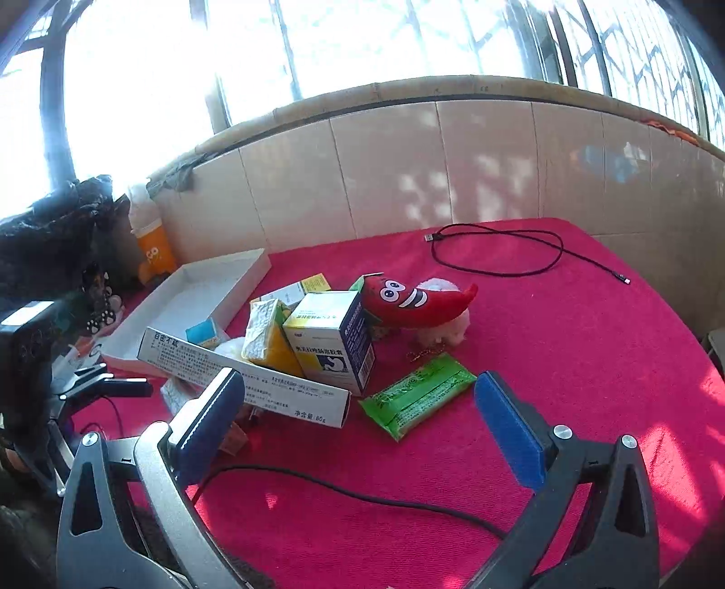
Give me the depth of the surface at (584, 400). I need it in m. 0.163 metres
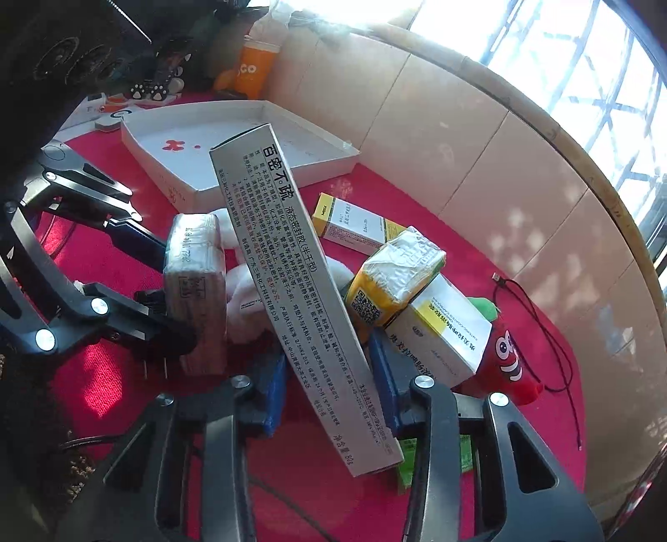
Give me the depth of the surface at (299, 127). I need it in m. 0.428 metres
